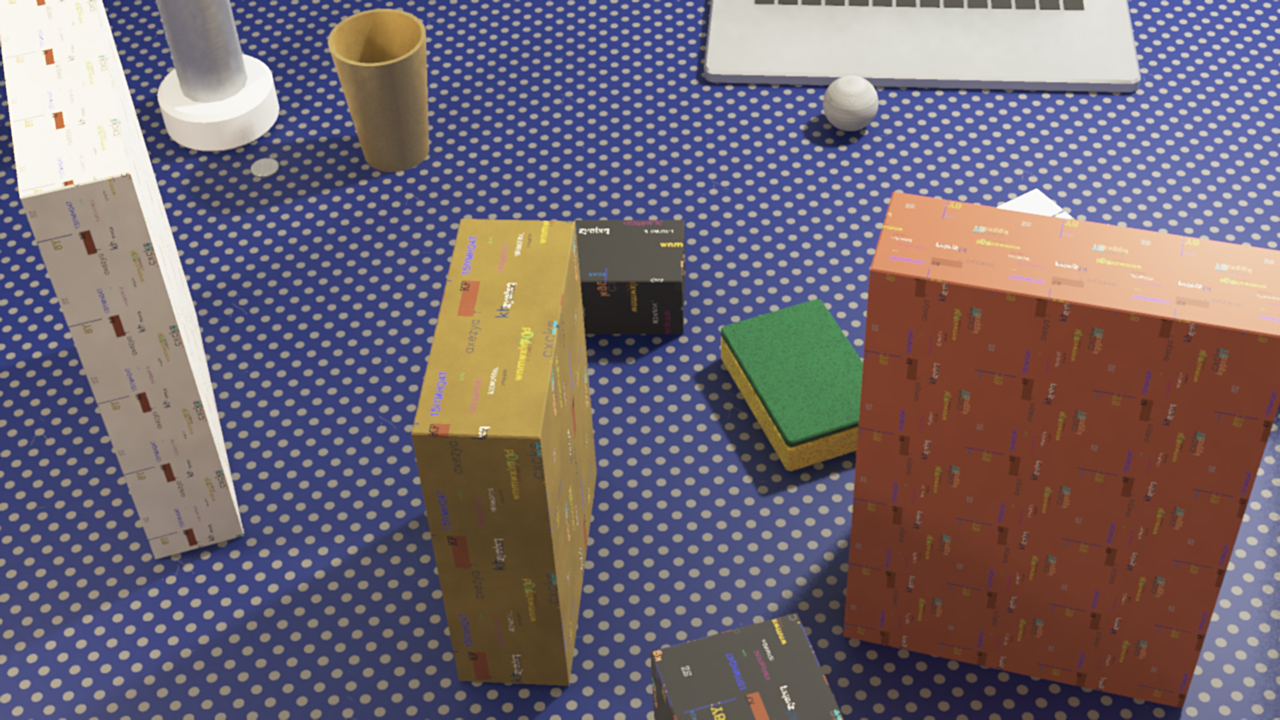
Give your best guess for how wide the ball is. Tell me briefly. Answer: Somewhere near 4.0 cm.
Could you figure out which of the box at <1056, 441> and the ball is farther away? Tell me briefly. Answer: The ball, I'd say.
